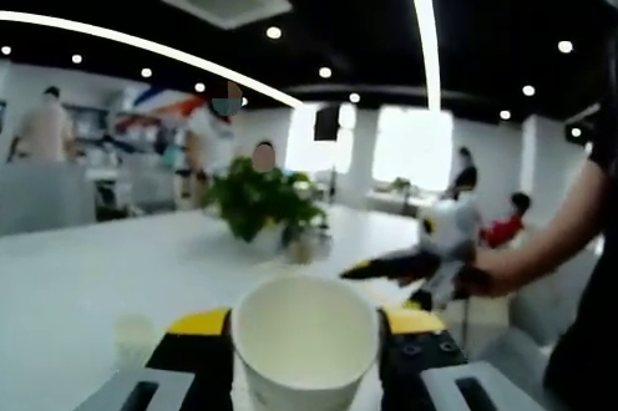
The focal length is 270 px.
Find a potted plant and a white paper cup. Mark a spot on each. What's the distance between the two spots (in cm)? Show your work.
Potted plant: pixel (256, 202), depth ≈ 74.7 cm
White paper cup: pixel (305, 333), depth ≈ 10.4 cm
Offset in the image plane ≈ 13.2 cm
Depth offset = 74.7 - 10.4 = 64.3 cm
Straight-line distance = √(offset in the image plane² + depth offset²) = √(13.2² + 64.3²) = 65.6 cm
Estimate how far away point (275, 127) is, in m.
6.327
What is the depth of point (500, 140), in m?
4.105
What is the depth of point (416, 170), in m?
4.992
